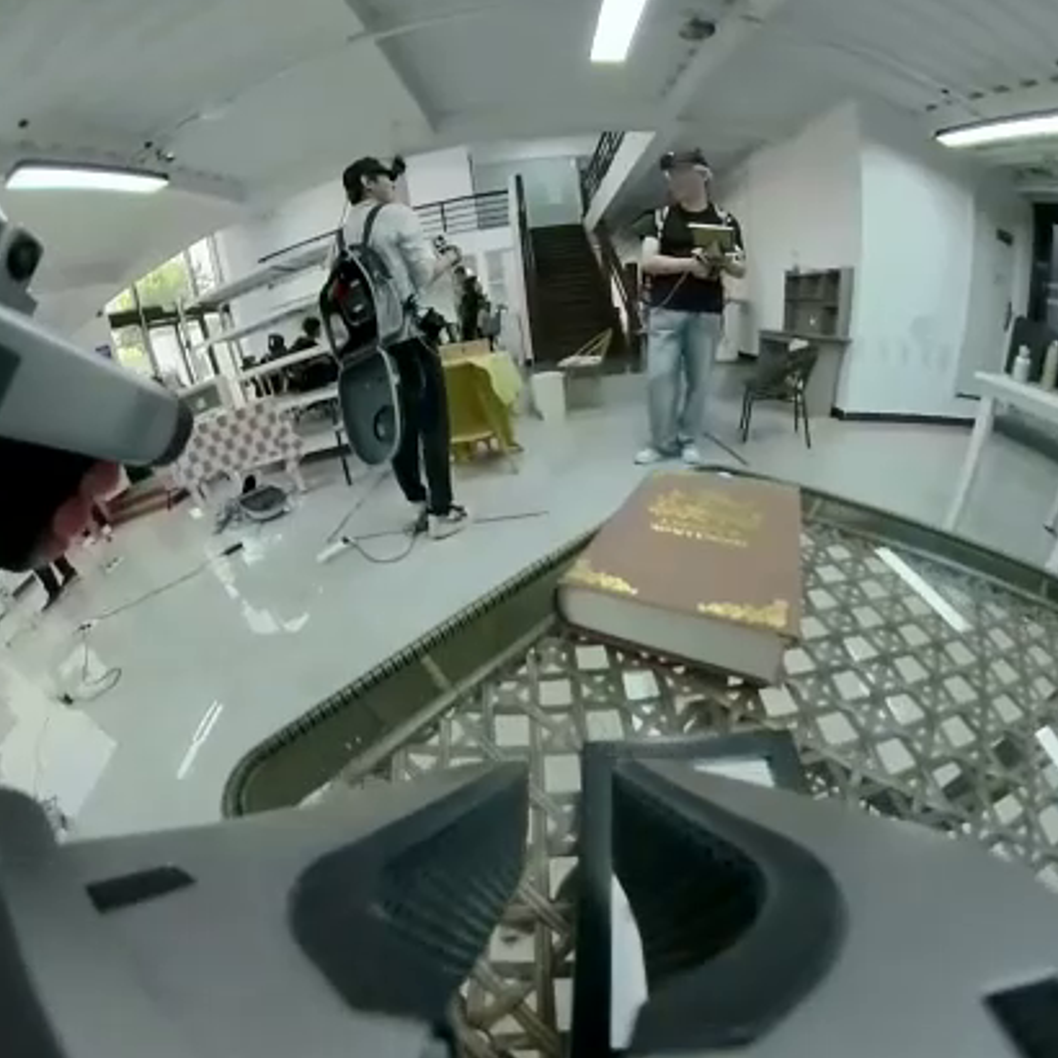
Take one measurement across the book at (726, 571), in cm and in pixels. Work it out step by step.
Real size ≈ 14.8 cm
Opposite edges: (597, 537), (801, 592)
Size in pixels = sqrt((801 - 597)^2 + (592 - 537)^2) = 211 px
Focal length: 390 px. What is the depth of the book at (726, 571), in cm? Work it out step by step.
Distance from the camera = focal length * real size / size in pixels = 390 * 14.8 / 211 = 27.4 cm
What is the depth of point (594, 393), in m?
3.69
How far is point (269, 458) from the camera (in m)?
2.37
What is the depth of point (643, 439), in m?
2.68
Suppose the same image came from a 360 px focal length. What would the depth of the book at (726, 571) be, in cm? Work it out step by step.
Distance from the camera = focal length * real size / size in pixels = 360 * 14.8 / 211 = 25.3 cm
